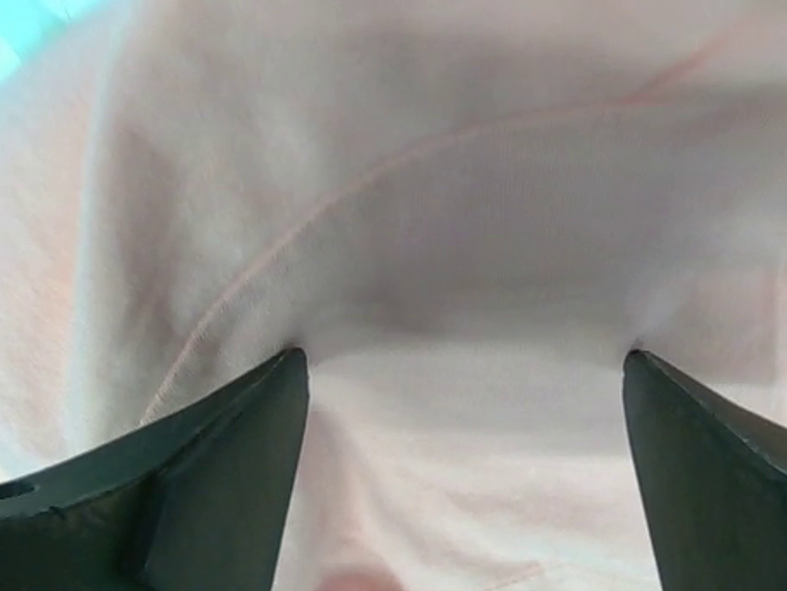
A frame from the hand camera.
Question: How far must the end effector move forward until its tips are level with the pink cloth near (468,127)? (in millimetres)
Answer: Roughly 19 mm.

